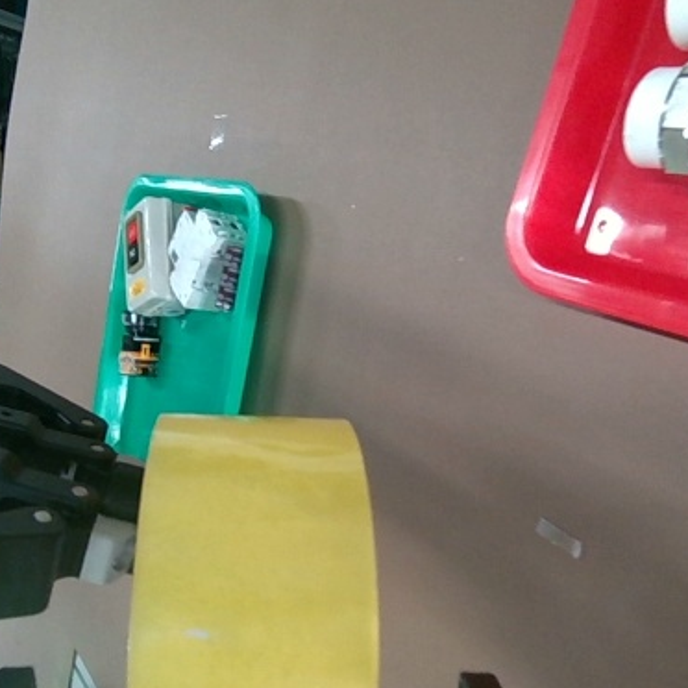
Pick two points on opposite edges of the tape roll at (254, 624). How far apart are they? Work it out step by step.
Physical span ~ 5.0 cm
Edge pixels: (130, 638), (377, 643)
Apparent span = sqrt((377 - 130)**2 + (643 - 638)**2) = 247 px
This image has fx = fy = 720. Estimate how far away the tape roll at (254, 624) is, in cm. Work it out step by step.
Depth = focal length * physical span / apparent span = 720 * 5.0 / 247 = 14.6 cm
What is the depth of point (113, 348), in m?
0.768
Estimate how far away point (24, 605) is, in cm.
19.0
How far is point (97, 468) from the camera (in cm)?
22.5
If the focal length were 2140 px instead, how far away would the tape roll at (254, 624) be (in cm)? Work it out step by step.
Depth = focal length * physical span / apparent span = 2140 * 5.0 / 247 = 43.3 cm
